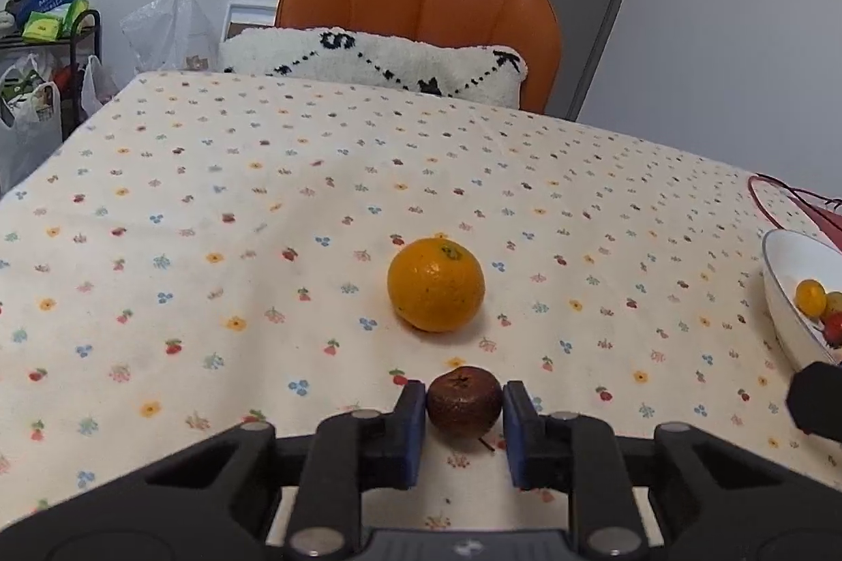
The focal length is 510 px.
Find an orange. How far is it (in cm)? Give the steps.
Position in the image: (433, 280)
Edges: (387, 284), (484, 284)
Size in the image = 484 - 387 = 97 px
True size ≈ 3.9 cm
Distance from the camera = focal length * true size / size in the image = 510 * 3.9 / 97 = 20.5 cm
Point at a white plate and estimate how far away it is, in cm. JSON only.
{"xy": [793, 258], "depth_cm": 32.8}
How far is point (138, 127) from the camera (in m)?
0.274
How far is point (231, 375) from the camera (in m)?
0.161
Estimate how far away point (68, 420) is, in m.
0.124
